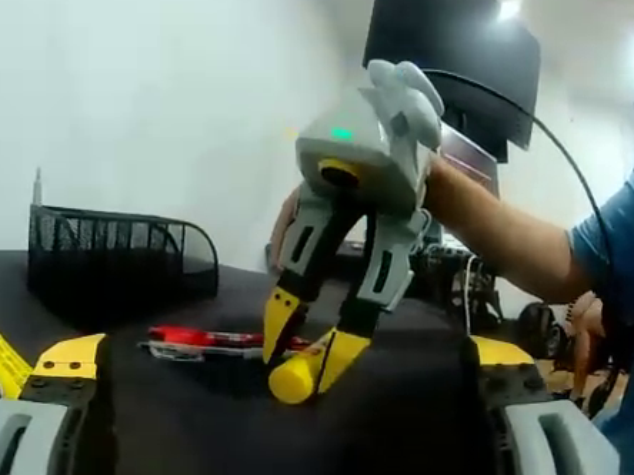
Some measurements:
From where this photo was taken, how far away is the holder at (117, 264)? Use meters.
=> 0.300
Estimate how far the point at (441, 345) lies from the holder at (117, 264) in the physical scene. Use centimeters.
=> 38.4
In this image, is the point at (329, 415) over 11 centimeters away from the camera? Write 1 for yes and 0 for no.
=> 1
